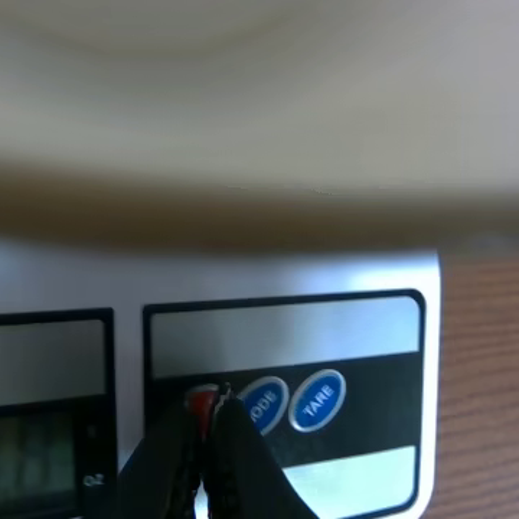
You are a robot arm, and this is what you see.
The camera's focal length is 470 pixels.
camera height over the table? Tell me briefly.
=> The camera is 113 mm above the table.
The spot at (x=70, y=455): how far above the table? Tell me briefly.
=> Relative to the table, the height of the spot at (x=70, y=455) is 17 mm.
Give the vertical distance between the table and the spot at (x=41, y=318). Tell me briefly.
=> The spot at (x=41, y=318) is 20 mm above the table.
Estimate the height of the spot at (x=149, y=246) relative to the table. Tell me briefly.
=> The spot at (x=149, y=246) is 18 mm above the table.
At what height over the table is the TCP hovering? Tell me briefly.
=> The fingertips are 20 mm off the table.
